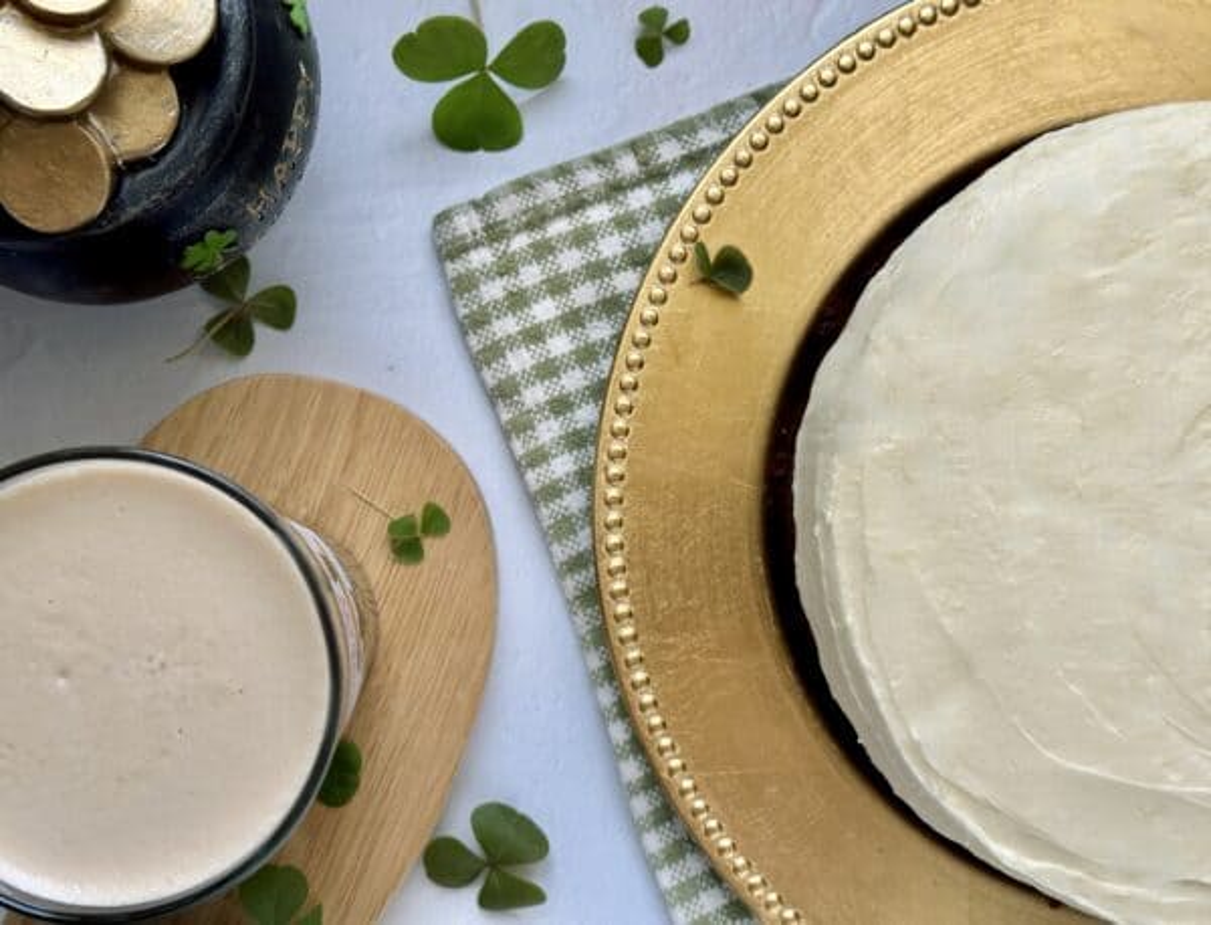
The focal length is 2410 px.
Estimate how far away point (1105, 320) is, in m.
0.607
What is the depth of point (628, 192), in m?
0.711
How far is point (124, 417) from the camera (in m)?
0.710
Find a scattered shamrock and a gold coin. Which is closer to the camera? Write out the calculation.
Scattered shamrock: at (479, 87), depth: about 70.4 cm
Gold coin: at (136, 112), depth: about 59.7 cm
Compare the depths: 59.7 < 70.4
Answer: gold coin
